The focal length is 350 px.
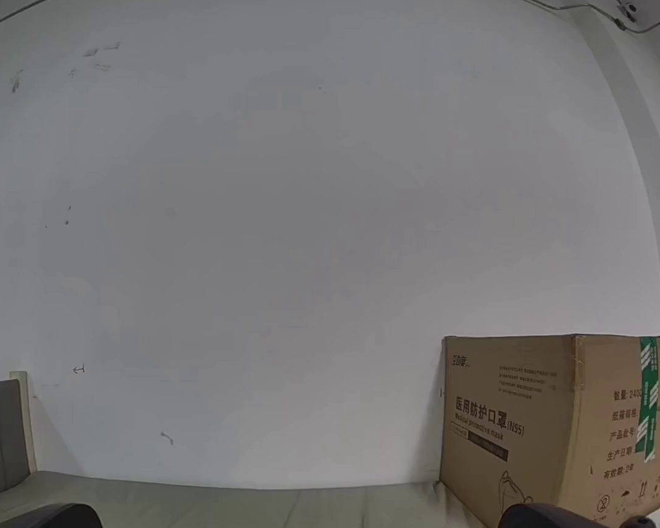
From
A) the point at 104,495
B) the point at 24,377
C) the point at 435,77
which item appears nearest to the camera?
the point at 104,495

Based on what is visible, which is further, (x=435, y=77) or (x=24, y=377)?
(x=435, y=77)

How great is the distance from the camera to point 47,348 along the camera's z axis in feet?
3.135

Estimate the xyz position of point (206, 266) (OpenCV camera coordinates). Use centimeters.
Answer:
(-39.6, -0.1, 108.6)

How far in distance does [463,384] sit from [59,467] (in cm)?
145.9

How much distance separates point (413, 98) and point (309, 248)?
2.502 feet

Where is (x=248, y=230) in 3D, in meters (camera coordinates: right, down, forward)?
(-0.263, -0.115, 1.127)

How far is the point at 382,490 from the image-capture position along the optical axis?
3.039 feet

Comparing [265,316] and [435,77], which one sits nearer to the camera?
[265,316]

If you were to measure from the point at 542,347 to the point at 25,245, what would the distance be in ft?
5.570

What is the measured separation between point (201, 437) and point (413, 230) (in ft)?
3.257

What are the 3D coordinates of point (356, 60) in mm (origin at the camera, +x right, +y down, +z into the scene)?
(127, -862, 1332)

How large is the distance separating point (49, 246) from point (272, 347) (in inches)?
37.13

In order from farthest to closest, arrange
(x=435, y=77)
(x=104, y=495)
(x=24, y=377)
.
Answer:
(x=435, y=77), (x=24, y=377), (x=104, y=495)

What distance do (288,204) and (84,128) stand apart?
942 mm

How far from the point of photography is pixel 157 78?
123.7cm

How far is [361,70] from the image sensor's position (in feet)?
4.334

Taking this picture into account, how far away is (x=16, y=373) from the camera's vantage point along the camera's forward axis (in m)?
0.888

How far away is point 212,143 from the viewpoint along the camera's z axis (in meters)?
1.185

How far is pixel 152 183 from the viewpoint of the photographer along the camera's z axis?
3.709ft

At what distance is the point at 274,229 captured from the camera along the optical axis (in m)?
1.137

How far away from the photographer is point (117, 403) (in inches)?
37.36

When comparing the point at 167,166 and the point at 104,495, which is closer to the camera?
the point at 104,495
